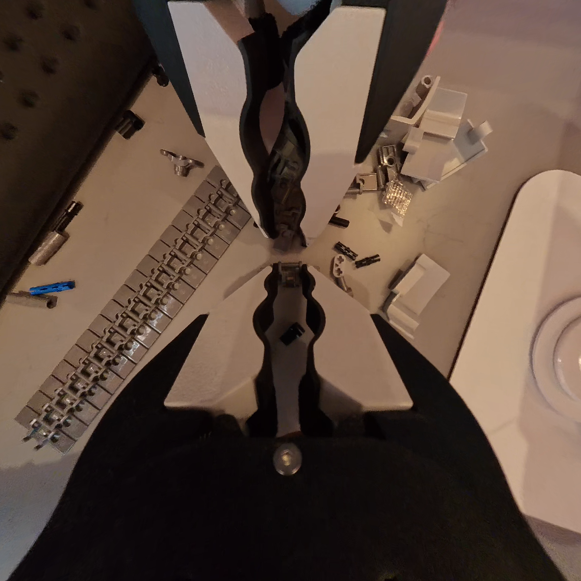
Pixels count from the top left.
Input: For this image, is point column 226, row 204 less than 26 cm away from the camera? (yes/no)
Output: yes
Input: Find the distance between the white tray at pixel column 503, row 283 and the small grey track link at pixel column 290, row 276.
Output: The distance is about 14.4 cm.
Input: What's the distance to the dark perforated board at pixel column 47, row 94 from the camera position?
Output: It's roughly 13.7 cm from the lens.
Input: Give an estimate of the distance between point column 42, row 397 and the dark perforated board at pixel column 47, row 94.
Output: It's about 18.0 cm.
